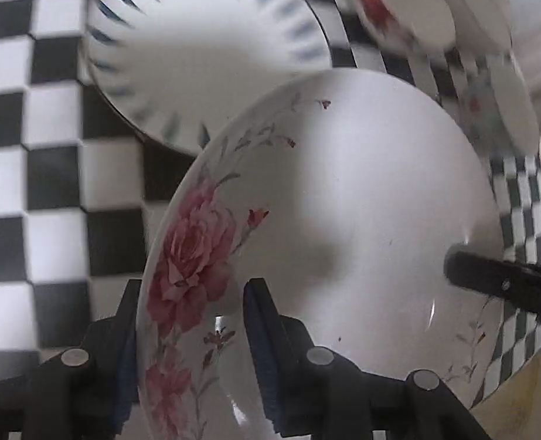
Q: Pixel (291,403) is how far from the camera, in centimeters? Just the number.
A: 7.0
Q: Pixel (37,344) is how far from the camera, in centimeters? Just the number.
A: 20.4
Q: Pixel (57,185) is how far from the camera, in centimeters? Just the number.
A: 22.3
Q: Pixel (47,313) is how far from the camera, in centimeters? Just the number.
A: 21.1
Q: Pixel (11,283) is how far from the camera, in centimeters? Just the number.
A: 20.1
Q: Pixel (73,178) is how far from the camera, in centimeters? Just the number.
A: 22.8
